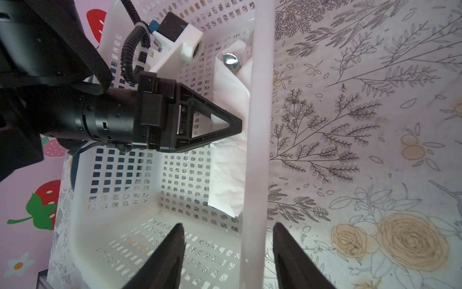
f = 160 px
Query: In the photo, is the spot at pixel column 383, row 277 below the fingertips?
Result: yes
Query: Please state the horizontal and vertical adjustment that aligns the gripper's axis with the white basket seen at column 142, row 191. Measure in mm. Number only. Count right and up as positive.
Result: -145, -108
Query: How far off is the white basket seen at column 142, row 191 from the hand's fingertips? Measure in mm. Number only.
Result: 235
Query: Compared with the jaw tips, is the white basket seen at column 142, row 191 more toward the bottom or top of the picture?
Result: top
